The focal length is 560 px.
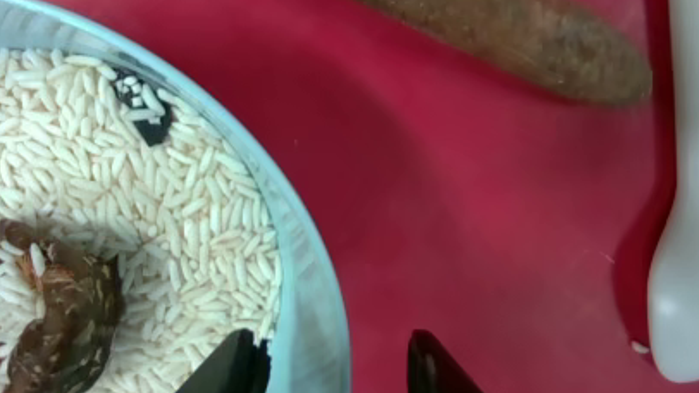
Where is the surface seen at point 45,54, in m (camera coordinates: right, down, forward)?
(-0.057, -0.027, 0.102)

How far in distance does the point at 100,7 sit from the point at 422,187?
0.08 m

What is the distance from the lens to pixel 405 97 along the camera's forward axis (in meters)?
0.12

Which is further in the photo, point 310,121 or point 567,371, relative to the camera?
point 567,371

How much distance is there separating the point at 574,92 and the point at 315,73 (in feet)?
0.18

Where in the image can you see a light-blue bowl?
[300, 247]

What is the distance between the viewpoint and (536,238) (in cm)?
13.9

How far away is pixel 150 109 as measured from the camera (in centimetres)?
10.6

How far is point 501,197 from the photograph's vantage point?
134mm

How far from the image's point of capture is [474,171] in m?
0.13

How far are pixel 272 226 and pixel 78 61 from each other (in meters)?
0.05

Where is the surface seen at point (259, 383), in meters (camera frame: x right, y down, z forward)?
(-0.015, 0.031, 0.095)

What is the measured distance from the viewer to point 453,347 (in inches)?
5.74

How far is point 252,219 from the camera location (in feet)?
0.37

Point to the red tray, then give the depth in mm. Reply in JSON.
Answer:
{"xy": [476, 178], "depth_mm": 132}

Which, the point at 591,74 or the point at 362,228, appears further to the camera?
the point at 362,228

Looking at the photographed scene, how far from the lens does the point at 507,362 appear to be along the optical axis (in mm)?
149

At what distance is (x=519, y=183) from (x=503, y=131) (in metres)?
0.01
